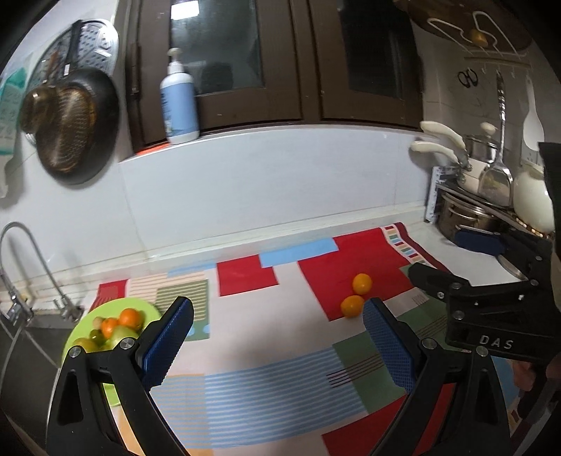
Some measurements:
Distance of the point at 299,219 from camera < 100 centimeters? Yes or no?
Yes
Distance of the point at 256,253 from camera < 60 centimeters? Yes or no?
Yes
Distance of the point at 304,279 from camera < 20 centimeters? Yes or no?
No
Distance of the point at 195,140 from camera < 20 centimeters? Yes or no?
No
